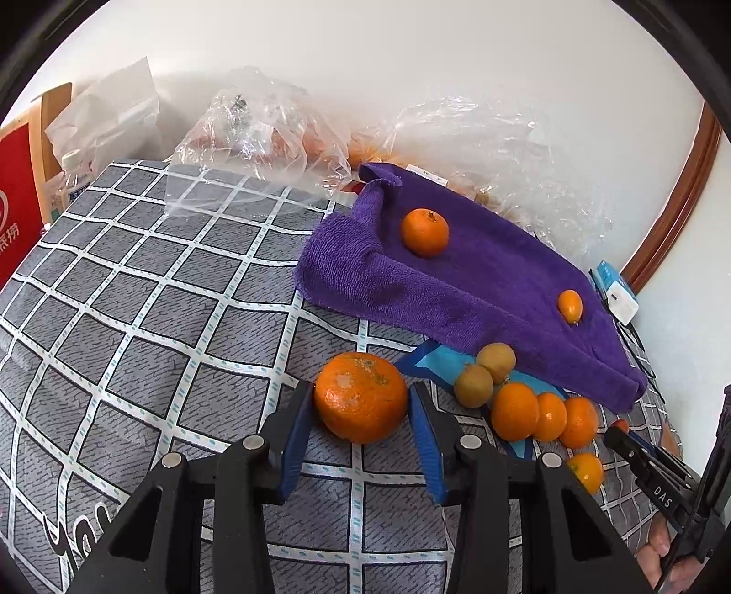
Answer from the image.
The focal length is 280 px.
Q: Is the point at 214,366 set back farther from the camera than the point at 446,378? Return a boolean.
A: False
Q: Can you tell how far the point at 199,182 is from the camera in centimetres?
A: 19.7
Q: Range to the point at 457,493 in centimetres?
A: 6.2
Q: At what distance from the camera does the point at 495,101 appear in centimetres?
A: 30.8
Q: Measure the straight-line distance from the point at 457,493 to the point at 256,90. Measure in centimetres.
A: 38.5
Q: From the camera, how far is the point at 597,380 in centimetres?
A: 18.0
